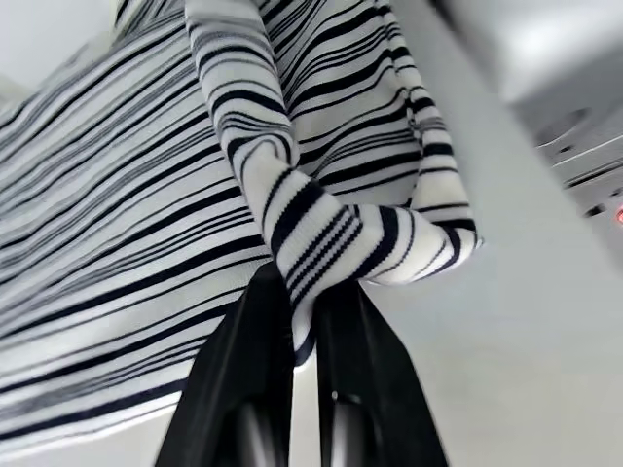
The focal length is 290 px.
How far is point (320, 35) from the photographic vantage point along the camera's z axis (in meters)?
0.130

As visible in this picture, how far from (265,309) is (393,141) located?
90 mm

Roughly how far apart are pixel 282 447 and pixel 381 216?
54 millimetres

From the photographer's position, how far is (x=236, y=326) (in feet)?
0.201

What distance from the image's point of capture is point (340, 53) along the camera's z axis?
127 millimetres

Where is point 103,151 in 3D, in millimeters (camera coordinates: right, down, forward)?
(-122, -58, 173)

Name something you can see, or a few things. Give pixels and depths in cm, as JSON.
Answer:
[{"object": "T-shirt", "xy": [321, 234], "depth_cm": 6.8}]

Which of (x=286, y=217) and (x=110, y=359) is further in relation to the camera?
(x=110, y=359)

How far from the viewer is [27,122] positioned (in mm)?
194

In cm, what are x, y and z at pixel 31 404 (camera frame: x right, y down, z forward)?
(-15.0, 8.2, 15.4)

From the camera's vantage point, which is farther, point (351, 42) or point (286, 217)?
point (351, 42)

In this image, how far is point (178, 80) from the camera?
0.163 metres

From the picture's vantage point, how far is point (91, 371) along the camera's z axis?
5.83 inches

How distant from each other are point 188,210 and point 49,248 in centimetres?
10.3

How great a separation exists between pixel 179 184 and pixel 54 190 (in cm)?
9.9

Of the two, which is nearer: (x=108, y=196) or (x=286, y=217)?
(x=286, y=217)

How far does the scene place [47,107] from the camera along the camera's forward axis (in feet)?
0.618

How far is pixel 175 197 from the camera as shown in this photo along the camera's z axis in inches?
5.73
